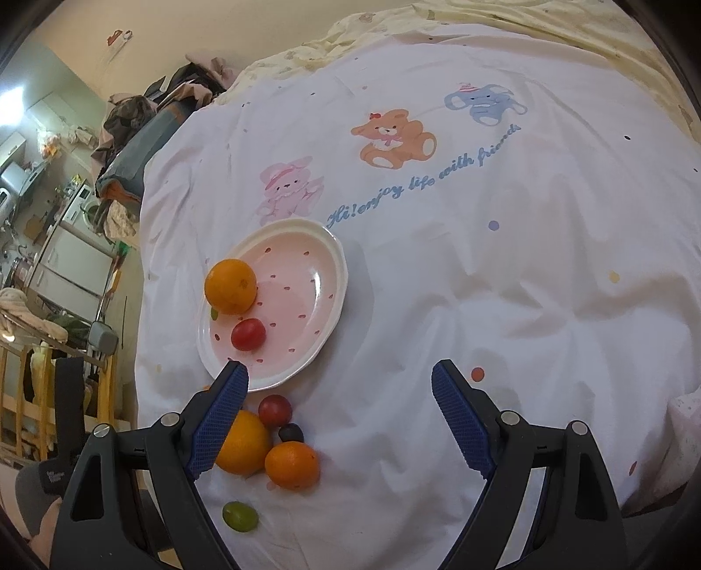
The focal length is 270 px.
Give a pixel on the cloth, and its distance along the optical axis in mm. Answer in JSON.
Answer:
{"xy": [481, 263], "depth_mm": 208}

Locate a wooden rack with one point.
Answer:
[43,409]

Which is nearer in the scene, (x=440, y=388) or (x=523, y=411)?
(x=440, y=388)

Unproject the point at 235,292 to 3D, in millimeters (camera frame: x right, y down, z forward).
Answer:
(-111, 0, 271)

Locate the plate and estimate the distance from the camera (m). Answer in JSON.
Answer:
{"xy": [333, 246], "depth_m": 0.264}

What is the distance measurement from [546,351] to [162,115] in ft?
3.41

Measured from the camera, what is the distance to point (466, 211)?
0.765ft

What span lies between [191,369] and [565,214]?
434 millimetres

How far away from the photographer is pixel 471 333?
188mm

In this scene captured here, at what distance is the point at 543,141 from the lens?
0.21 meters

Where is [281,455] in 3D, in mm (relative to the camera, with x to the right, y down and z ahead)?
(-44, 123, 173)

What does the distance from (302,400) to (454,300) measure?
15.6 centimetres

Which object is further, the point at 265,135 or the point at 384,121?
the point at 265,135

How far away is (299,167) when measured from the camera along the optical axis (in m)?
0.38

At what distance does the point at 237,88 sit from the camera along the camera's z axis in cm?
66.9

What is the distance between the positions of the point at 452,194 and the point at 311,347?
0.21 meters

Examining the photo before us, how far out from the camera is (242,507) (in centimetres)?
17.4

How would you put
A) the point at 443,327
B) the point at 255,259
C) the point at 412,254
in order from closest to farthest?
the point at 443,327 → the point at 412,254 → the point at 255,259

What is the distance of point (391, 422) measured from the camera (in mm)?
178

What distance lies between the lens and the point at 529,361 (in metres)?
0.16
